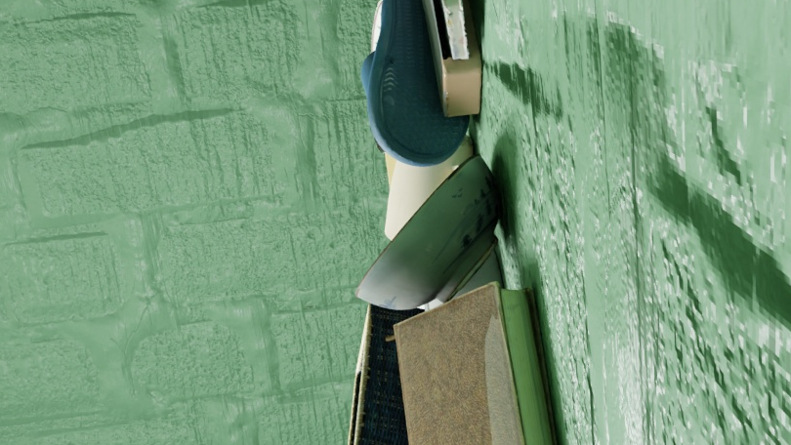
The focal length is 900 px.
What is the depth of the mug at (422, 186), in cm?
84.6
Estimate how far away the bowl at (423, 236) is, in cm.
69.2
